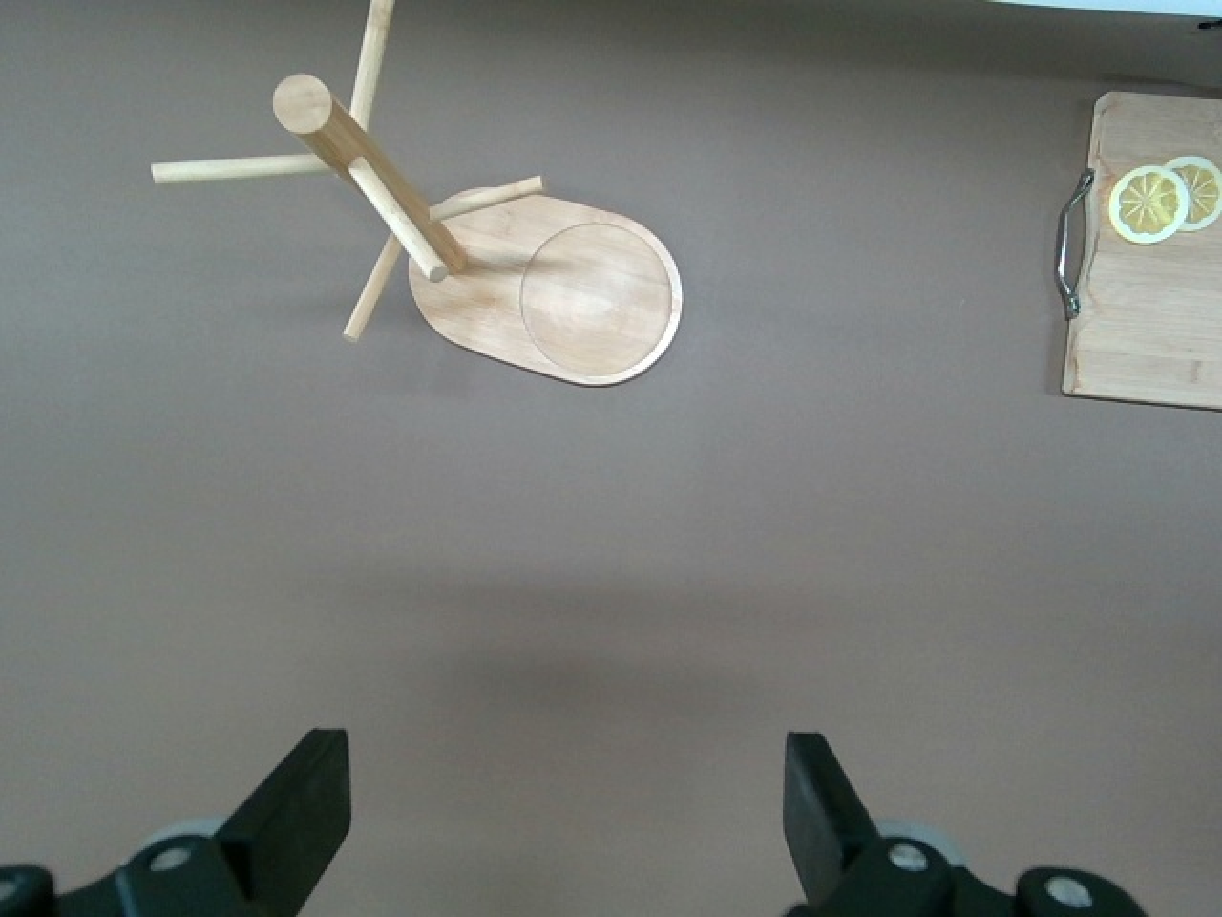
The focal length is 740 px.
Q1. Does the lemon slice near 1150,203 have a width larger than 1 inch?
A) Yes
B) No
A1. A)

